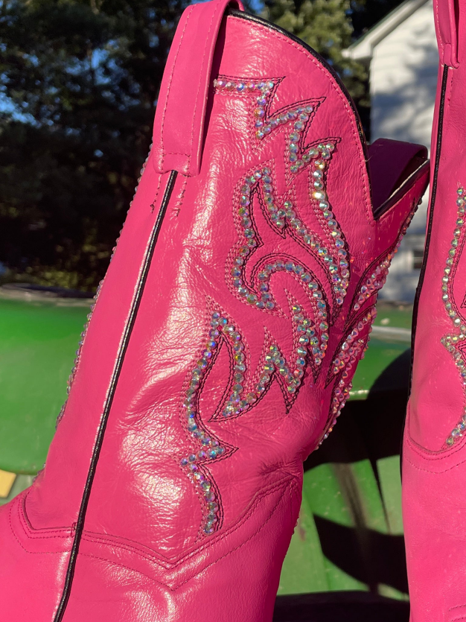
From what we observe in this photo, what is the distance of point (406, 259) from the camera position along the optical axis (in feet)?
34.4

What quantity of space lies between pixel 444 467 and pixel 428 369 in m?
0.12

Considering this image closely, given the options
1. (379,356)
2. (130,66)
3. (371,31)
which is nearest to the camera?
(379,356)

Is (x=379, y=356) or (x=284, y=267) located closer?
(x=284, y=267)

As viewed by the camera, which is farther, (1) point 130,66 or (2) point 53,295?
(1) point 130,66

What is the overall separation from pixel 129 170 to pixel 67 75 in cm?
216

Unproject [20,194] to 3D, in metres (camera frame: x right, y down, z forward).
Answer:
(-3.40, -1.85, 12.91)

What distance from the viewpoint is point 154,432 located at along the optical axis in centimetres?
85

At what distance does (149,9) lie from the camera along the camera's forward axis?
17149mm

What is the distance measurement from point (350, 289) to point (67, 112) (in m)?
15.1

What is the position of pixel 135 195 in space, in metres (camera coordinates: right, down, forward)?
(-0.11, -0.13, 0.93)

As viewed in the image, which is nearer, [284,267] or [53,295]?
[284,267]

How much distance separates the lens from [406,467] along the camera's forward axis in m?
0.99

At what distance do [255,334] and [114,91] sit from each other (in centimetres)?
1601

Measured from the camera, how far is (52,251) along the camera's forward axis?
1550 centimetres

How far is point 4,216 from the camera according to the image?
1451 centimetres

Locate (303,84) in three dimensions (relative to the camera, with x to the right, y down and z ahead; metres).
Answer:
(0.07, -0.24, 0.83)

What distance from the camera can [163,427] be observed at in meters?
0.85

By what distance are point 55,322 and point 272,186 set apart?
90cm

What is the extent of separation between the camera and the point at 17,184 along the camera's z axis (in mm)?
12876

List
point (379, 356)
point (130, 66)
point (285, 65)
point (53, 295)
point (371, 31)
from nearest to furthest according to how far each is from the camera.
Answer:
point (285, 65) → point (379, 356) → point (53, 295) → point (371, 31) → point (130, 66)

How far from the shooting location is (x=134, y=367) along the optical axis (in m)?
0.85

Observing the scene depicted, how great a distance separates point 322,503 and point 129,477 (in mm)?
799
